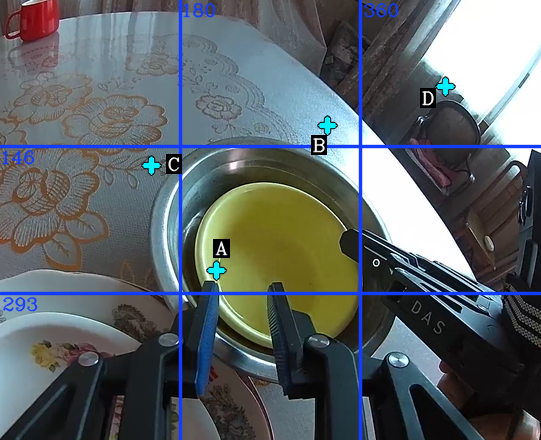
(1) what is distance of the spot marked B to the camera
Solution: 377 mm.
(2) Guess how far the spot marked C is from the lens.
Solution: 217 mm.
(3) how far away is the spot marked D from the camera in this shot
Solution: 1592 mm.
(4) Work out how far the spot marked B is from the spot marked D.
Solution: 2039 mm.
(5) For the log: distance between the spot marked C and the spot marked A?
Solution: 120 mm.
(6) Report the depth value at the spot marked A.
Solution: 166 mm.
